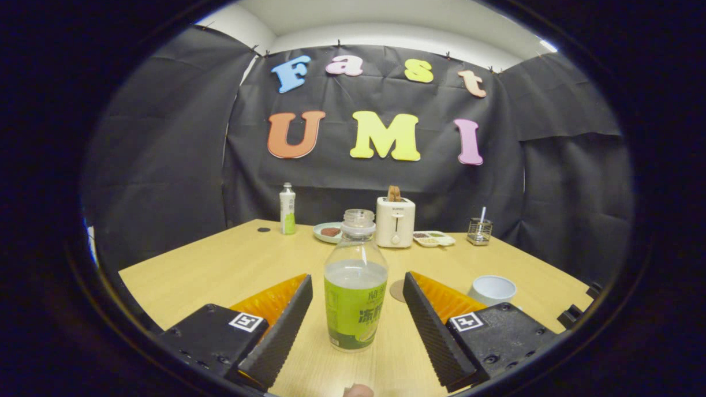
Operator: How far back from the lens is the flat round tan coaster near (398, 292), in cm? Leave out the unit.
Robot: 31.4
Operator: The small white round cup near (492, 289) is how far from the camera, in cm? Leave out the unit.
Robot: 18.1
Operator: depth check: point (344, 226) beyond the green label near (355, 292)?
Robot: yes
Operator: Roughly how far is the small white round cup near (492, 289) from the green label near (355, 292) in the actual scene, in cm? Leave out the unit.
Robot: 21.7
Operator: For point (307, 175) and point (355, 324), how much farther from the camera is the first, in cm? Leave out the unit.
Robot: 73.2
